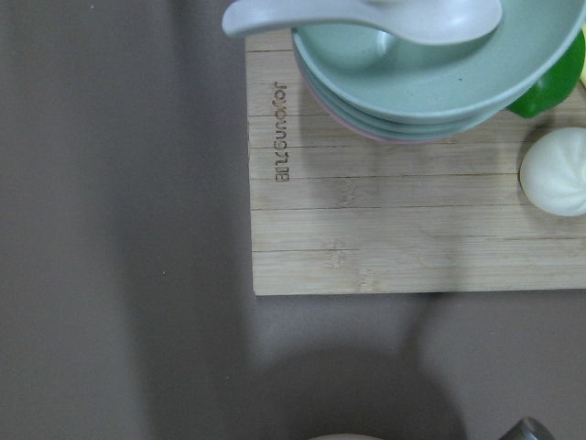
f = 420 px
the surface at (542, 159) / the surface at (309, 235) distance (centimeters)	16.7
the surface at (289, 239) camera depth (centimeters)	31.6
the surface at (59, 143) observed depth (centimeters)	32.3
